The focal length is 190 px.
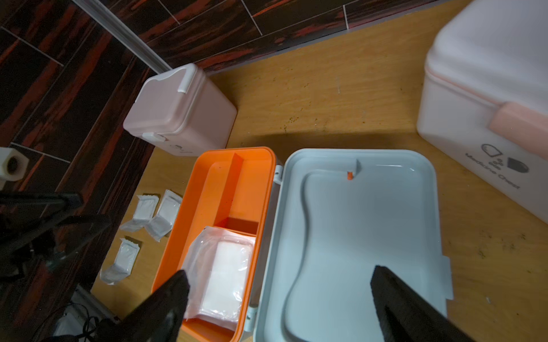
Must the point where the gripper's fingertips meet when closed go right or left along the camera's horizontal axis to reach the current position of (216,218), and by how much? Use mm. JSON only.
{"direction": "left", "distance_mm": 85}

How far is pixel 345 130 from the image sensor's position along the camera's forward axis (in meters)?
0.362

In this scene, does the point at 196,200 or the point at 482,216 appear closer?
the point at 482,216

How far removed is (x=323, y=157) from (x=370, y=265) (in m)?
0.122

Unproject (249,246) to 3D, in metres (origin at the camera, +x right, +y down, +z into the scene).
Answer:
(-0.035, 0.090, 0.242)

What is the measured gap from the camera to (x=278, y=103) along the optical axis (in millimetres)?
475

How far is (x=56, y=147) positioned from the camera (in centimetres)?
54.2

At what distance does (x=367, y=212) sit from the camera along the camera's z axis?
0.214m

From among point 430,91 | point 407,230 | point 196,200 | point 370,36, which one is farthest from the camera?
point 370,36

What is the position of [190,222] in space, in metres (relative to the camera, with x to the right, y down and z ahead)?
(-0.140, 0.081, 0.310)

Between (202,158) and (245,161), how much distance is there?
0.080 m

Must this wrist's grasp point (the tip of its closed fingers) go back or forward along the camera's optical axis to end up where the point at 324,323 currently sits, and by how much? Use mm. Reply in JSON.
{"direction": "forward", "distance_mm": 93}

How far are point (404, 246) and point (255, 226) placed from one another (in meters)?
0.168

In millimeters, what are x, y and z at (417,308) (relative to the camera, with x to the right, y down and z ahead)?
(50, 46, 68)

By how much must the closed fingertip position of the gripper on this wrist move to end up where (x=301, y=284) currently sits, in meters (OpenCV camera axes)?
(0.025, 0.066, 0.112)

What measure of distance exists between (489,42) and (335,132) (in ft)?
0.731

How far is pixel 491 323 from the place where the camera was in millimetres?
200

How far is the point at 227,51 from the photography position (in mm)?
630

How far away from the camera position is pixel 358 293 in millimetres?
189

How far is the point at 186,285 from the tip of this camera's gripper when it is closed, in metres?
0.048

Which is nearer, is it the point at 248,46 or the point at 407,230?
the point at 407,230

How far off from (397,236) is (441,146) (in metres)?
0.160

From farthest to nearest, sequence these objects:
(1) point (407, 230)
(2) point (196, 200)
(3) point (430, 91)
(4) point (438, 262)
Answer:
(2) point (196, 200)
(3) point (430, 91)
(1) point (407, 230)
(4) point (438, 262)

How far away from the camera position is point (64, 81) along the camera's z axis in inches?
21.67

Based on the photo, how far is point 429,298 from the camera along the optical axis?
16.6cm

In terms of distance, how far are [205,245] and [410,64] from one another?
17.44 inches

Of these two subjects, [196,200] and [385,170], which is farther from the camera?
[196,200]
